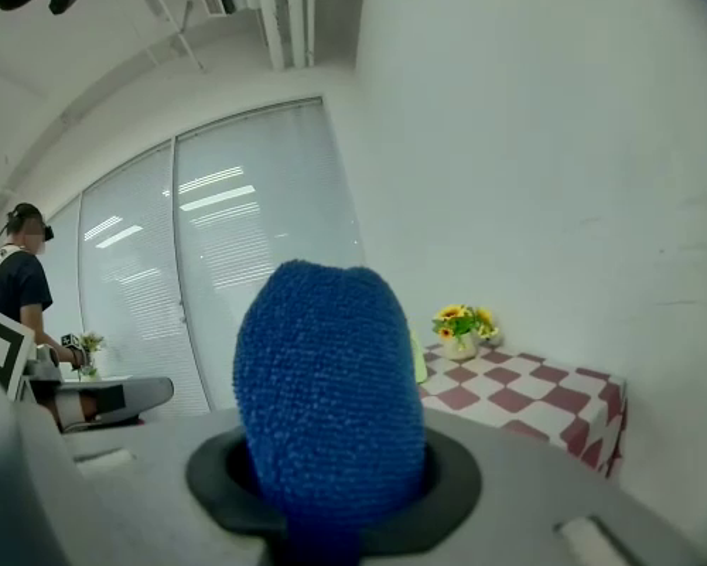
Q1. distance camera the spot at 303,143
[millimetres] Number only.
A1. 1164

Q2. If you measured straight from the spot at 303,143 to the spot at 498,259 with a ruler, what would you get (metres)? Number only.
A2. 1.227

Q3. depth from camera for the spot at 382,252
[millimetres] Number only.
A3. 1157

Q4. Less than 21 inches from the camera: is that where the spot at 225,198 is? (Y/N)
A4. N

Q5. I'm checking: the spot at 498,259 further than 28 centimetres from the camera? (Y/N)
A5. Y

